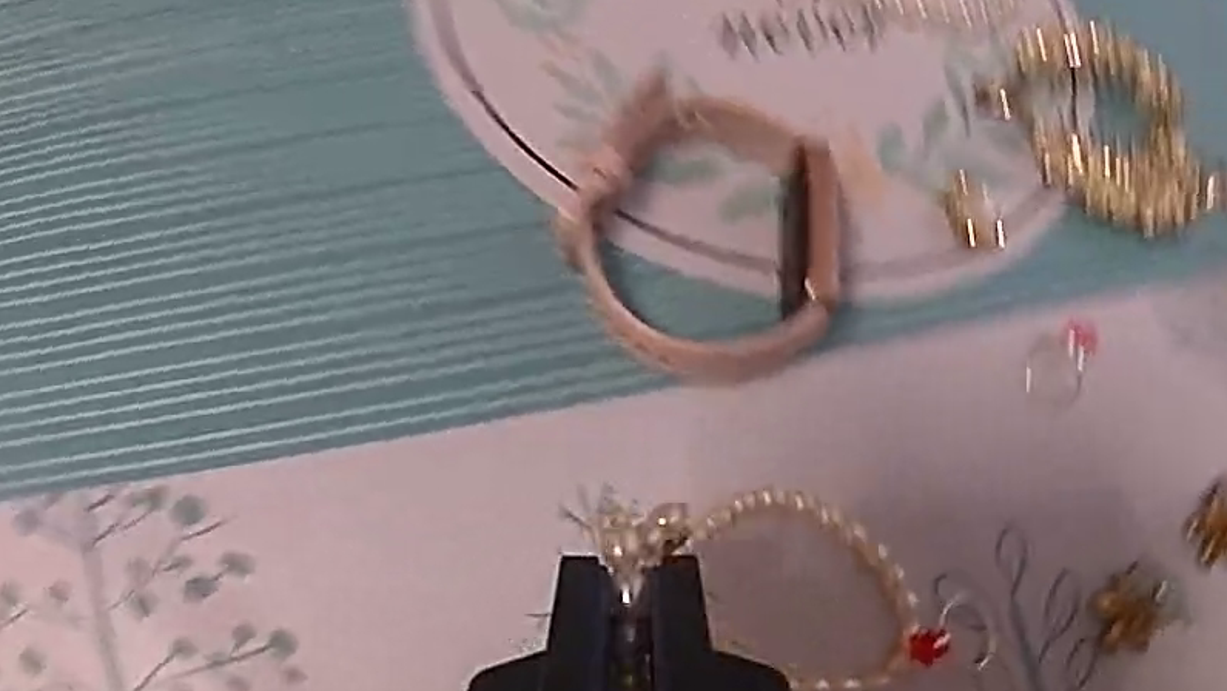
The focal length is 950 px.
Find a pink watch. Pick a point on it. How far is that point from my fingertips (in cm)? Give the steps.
Where the fingertips would meet: at (630, 573), depth ≈ 13.1 cm
Pink watch: at (660, 117), depth ≈ 21.8 cm
Forward = object depth − fingertip depth = 21.8 − 13.1 = 8.7 cm
Right of the fingertips ≈ 0.7 cm
Down from the fingertips ≈ -8.3 cm
Total distance = √(forward² + right² + down²) = √(8.7² + 0.7² + (-8.3)²) = 12.0 cm
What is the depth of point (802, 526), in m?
0.195
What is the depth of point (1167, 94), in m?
0.254
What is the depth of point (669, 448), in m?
0.198
